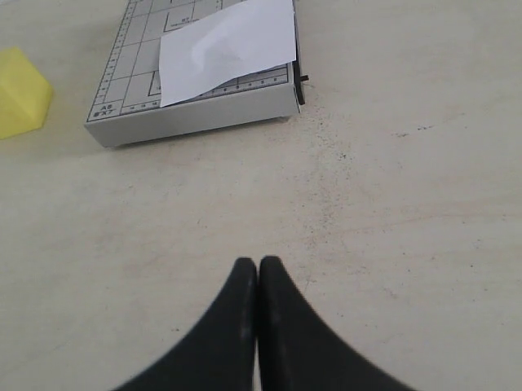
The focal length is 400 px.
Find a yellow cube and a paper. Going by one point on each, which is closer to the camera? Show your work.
Yellow cube: at (26, 93), depth ≈ 40.3 cm
Paper: at (247, 38), depth ≈ 34.0 cm
Comparison: 34.0 < 40.3
Answer: paper
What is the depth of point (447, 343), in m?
0.210
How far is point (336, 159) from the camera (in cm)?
29.7
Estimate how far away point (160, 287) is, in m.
0.272
